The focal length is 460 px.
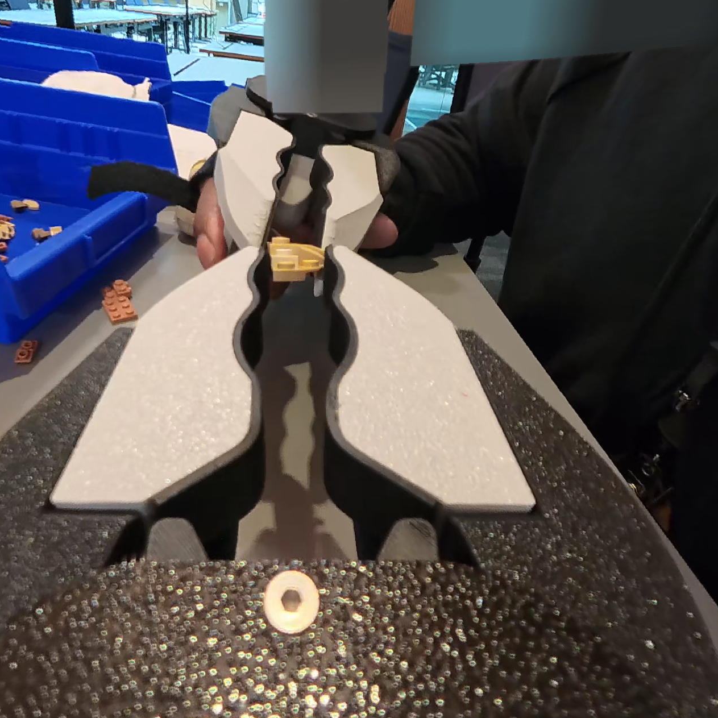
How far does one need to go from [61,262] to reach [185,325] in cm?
20.2

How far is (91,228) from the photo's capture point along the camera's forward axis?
0.253 m

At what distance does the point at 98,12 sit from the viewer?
150.92 inches

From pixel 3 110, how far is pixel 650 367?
1.652 feet

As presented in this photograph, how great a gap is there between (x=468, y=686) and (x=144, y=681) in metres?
0.031

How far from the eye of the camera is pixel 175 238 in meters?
0.366

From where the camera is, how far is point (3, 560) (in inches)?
2.17

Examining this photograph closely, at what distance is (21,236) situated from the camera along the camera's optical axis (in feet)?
1.044

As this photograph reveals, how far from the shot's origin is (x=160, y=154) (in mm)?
344

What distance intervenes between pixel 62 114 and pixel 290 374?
306 mm

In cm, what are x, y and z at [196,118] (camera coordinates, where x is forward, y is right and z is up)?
(69.6, -28.1, 42.0)

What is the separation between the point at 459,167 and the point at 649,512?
29.9 cm

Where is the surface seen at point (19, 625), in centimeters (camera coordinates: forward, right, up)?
(4.8, -3.6, -2.7)

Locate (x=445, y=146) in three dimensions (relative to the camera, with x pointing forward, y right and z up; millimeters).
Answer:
(409, 76, 202)

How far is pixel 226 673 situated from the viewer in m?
0.048

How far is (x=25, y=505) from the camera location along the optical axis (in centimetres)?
6.0

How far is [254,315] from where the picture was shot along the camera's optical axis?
97 millimetres

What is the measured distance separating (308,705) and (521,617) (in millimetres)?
24
